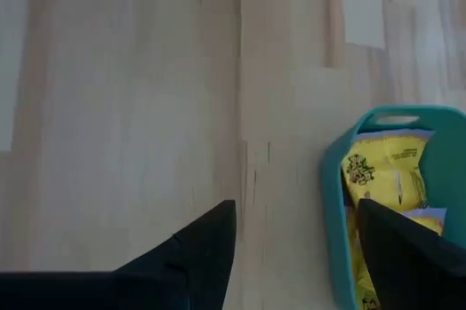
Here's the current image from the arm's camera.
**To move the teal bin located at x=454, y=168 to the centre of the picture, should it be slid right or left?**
left

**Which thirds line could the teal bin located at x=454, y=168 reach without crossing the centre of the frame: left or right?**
right

